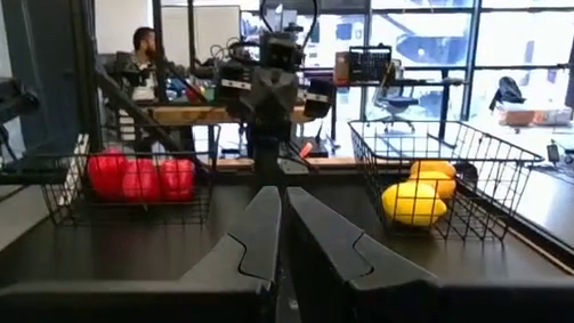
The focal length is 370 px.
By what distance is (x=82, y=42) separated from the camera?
70.9cm

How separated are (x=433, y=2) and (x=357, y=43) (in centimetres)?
82.7

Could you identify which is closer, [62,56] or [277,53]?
[277,53]

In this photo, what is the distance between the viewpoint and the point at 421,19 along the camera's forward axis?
147.28 inches

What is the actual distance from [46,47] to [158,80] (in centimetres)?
134.8

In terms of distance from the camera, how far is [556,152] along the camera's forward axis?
11.350 ft

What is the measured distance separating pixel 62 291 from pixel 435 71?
4233 millimetres

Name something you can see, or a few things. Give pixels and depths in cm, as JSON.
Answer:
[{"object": "red peppers", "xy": [136, 177], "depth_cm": 64.5}]

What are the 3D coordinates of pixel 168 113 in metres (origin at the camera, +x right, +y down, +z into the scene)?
(-0.598, -0.241, 1.809)

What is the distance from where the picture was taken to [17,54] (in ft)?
8.421

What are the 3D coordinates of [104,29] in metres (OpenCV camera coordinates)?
(-1.659, -1.202, 3.171)

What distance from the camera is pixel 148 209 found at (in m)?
0.638

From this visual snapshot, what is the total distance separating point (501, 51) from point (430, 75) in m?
0.716

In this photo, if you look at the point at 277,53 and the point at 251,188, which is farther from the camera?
the point at 251,188

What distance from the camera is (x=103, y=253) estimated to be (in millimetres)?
486

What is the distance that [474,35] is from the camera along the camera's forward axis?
378.3 cm

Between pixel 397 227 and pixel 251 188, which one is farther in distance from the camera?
pixel 251 188

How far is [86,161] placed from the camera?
70.3 centimetres
